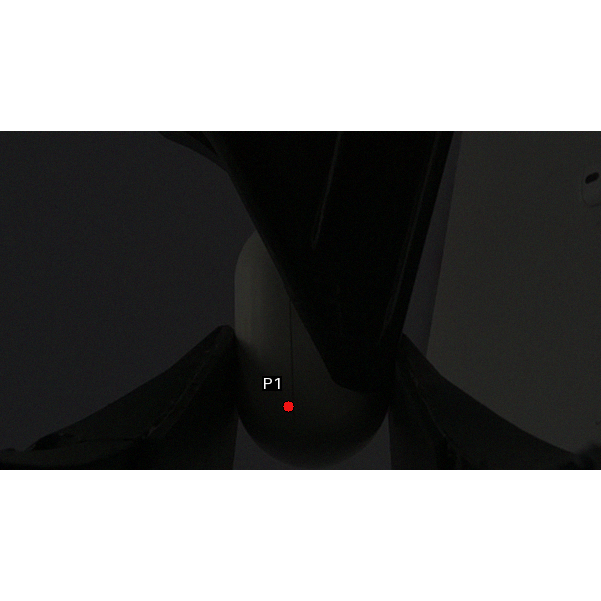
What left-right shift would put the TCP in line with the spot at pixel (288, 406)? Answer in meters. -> 0.005 to the left
